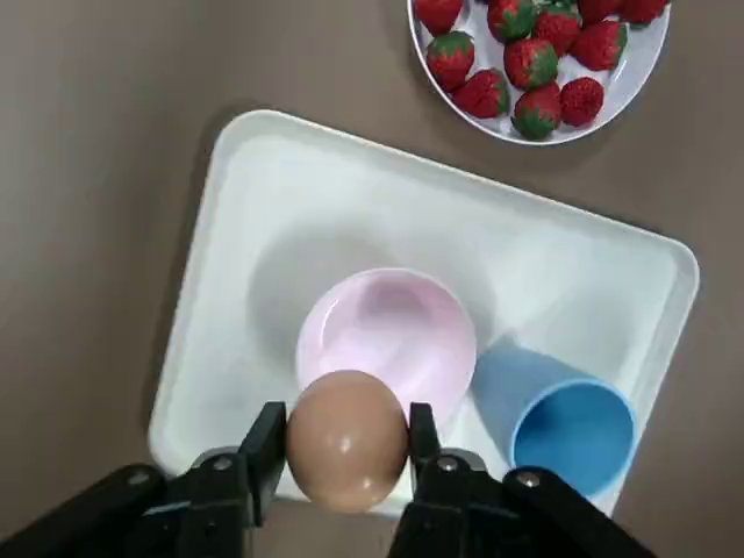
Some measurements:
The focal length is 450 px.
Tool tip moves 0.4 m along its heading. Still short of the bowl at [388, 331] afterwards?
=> no
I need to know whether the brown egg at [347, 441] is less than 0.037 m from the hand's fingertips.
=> yes
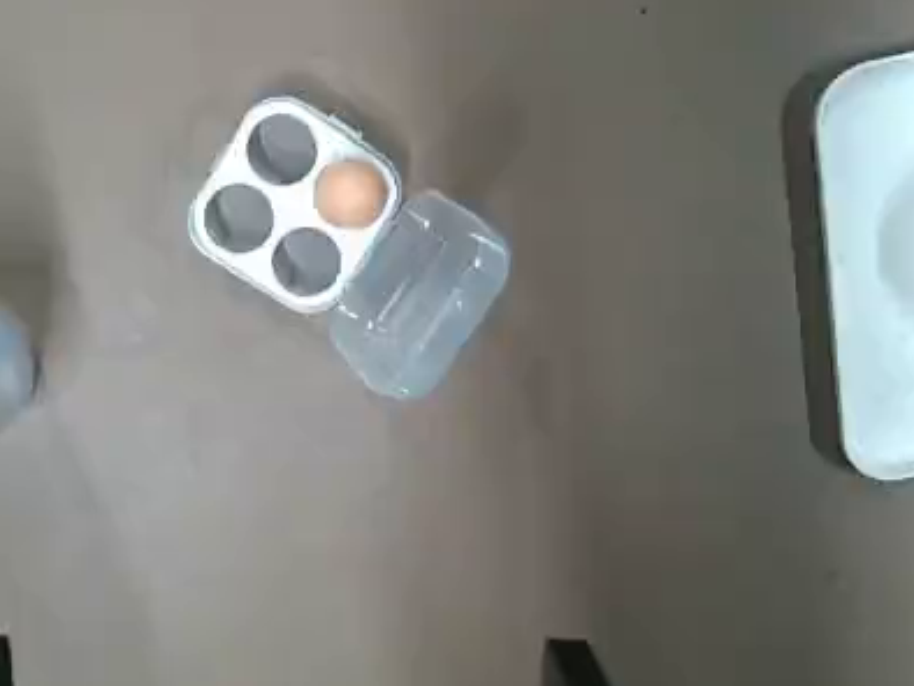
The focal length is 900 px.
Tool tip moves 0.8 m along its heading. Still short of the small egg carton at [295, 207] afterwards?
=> no
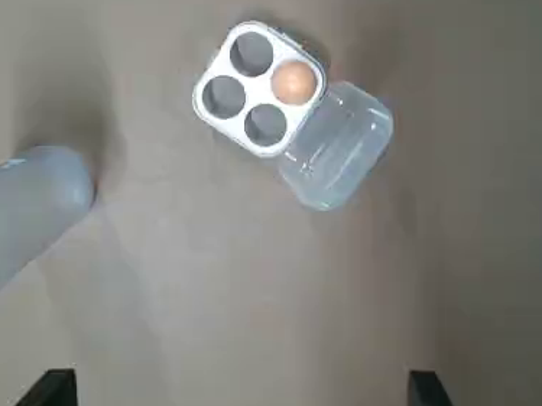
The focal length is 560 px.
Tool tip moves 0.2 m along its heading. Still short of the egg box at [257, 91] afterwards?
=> yes
